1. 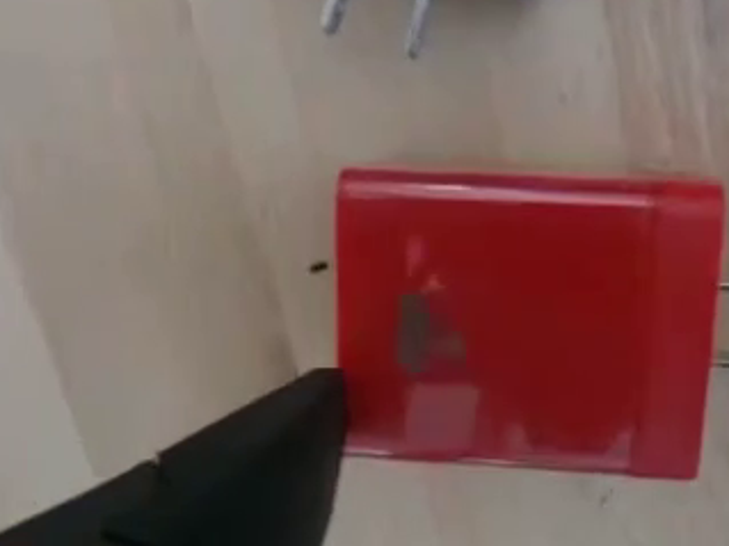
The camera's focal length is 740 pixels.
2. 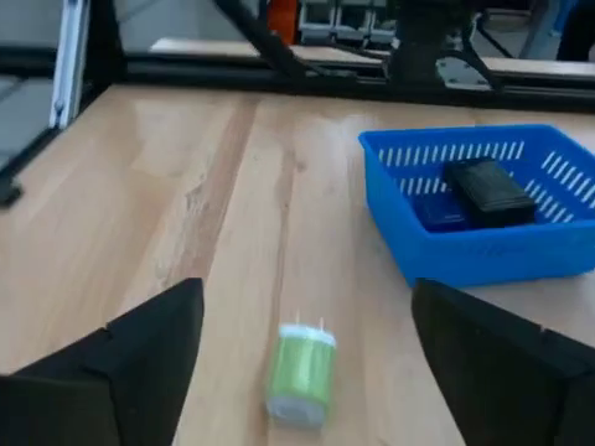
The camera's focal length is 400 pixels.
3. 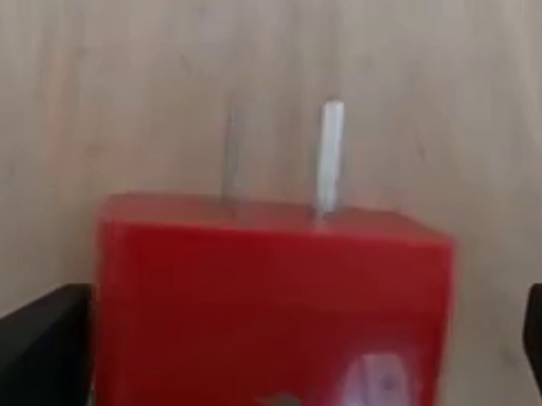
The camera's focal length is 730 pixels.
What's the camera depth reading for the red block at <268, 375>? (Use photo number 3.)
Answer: Roughly 8.5 cm.
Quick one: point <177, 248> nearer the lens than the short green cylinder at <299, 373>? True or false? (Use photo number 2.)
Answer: False
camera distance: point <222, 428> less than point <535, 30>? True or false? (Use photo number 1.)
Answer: True
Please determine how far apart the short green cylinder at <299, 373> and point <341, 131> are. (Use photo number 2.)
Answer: It comes to 28.9 cm.
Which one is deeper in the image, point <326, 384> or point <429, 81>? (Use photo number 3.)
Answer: Point <429, 81> sits farther back.
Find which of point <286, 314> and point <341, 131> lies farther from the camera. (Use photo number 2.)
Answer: It would be point <341, 131>.
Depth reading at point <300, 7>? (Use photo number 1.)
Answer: 12.7 cm, roughly.
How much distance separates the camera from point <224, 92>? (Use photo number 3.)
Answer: 10.9 cm or so.
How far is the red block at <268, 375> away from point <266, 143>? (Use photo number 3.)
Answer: That's roughly 3.9 cm.
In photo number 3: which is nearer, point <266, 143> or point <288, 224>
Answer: Point <288, 224> is closer.
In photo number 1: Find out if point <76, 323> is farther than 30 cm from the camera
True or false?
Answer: False
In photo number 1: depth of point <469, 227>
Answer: 10.0 cm.
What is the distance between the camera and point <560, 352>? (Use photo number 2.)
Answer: Point <560, 352> sits about 6.8 cm away.
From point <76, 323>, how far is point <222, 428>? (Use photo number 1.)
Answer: Somewhere around 7.3 cm.
